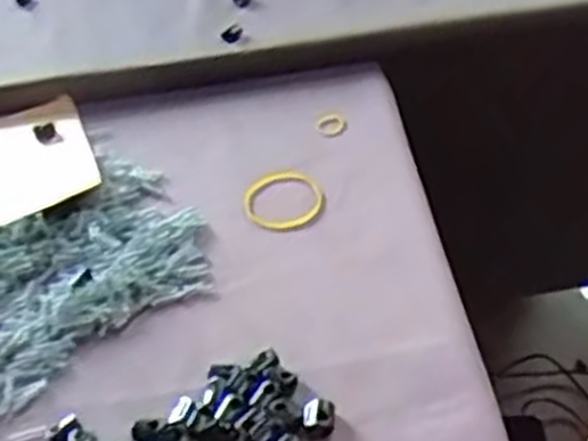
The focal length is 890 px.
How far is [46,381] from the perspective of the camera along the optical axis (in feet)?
1.40

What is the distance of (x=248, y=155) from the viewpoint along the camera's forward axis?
1.847 ft

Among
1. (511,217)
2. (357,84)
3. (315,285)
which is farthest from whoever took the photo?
(511,217)

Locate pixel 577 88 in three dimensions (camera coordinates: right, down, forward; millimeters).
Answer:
(252, -118, 776)

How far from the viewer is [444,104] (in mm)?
700

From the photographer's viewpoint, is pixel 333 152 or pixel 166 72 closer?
pixel 333 152

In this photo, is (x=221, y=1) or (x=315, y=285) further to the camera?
(x=221, y=1)

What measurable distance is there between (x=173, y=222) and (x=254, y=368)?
0.13 metres

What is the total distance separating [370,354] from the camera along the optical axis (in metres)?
0.41

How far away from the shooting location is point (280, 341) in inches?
16.66

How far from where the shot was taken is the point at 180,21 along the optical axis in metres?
0.71

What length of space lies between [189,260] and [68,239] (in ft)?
0.23

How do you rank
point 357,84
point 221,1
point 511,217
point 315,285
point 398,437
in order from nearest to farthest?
point 398,437 → point 315,285 → point 357,84 → point 221,1 → point 511,217

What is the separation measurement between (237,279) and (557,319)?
2.254 ft

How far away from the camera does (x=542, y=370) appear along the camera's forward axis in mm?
1036

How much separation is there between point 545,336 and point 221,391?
2.415 feet

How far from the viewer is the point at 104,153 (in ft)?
1.91

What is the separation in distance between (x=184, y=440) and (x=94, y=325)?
0.332 ft

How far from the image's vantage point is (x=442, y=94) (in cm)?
69.1

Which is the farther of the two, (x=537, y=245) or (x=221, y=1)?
(x=537, y=245)

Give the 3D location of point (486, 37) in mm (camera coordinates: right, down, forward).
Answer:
(151, -144, 692)

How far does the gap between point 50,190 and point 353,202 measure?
0.792 ft

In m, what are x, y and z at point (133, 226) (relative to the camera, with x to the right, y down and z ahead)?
(-0.088, 0.003, 0.502)
